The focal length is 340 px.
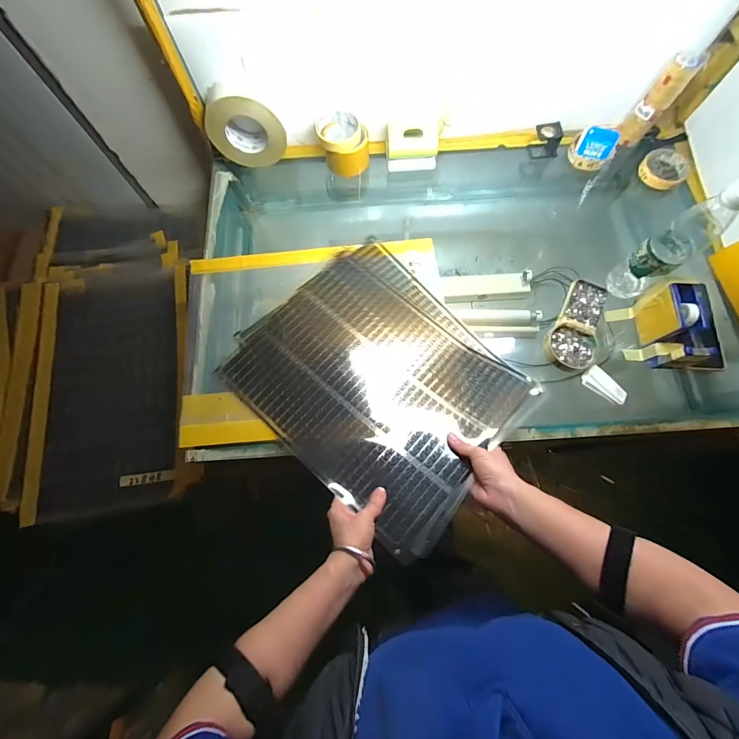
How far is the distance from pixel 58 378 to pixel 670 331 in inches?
50.76

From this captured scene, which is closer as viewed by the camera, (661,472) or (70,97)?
(70,97)

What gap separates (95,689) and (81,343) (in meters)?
0.973

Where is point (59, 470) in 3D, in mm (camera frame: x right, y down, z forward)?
(-740, 241, 823)

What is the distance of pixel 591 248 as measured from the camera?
99.1 cm

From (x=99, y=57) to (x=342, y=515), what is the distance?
88.6 centimetres

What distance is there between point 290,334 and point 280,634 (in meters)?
0.426

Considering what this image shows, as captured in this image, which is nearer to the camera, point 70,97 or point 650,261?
point 650,261

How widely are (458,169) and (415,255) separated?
0.385 m

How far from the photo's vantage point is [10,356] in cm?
85.2

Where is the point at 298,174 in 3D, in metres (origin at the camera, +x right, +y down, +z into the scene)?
(-0.168, -0.458, 0.812)

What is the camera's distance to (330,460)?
0.530 meters

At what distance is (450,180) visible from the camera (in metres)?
0.892

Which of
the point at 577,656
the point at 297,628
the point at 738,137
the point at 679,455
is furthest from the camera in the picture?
the point at 679,455

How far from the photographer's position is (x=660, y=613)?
0.317 m

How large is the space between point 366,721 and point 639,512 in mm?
1966

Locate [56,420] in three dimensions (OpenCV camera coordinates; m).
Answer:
(-0.749, 0.122, 0.824)

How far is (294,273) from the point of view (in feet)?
2.545

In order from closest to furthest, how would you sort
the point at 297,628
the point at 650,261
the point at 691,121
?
the point at 297,628 < the point at 650,261 < the point at 691,121

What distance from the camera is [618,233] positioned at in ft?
3.040

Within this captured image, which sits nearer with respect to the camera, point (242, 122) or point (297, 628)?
point (297, 628)

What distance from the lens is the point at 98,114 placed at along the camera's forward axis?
0.713 meters

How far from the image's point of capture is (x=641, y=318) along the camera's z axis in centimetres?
60.5
